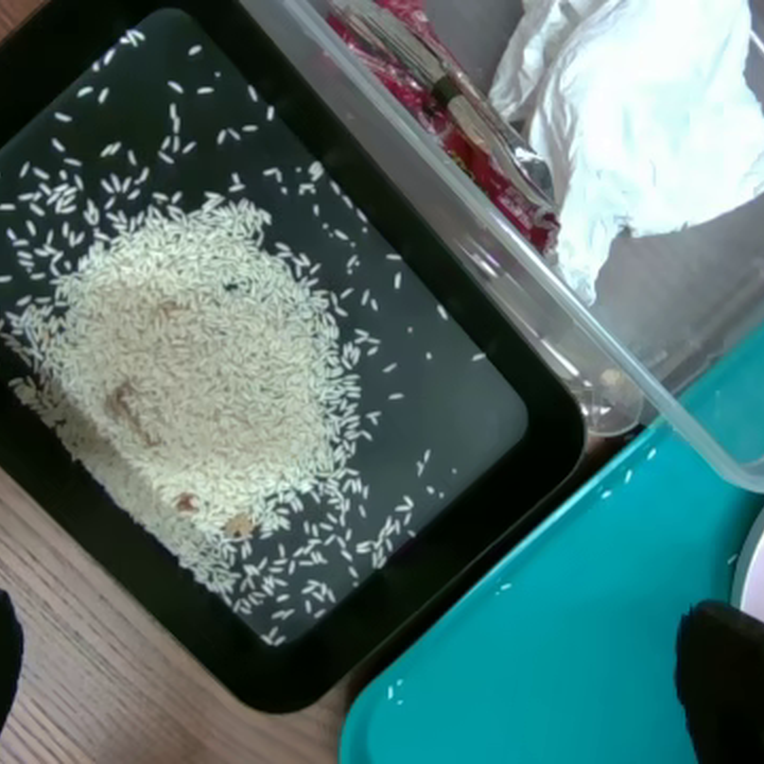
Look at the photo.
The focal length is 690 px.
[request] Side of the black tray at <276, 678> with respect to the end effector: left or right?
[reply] left
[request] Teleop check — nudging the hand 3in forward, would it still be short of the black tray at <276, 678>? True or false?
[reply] true
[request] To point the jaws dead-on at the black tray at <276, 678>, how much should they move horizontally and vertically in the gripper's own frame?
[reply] left: 1.3in / down: 7.3in
